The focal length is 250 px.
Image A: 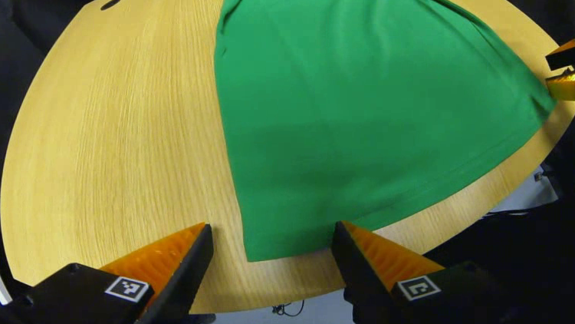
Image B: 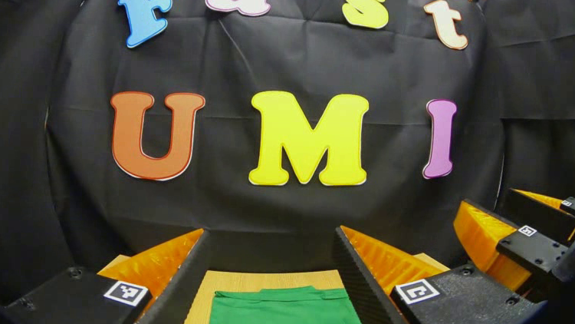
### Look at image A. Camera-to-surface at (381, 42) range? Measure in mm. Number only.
201

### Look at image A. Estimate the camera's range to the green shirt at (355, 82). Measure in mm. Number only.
183

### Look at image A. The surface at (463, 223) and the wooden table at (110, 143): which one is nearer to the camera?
surface at (463, 223)

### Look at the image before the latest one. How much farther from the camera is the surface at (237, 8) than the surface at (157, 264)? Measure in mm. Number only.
147

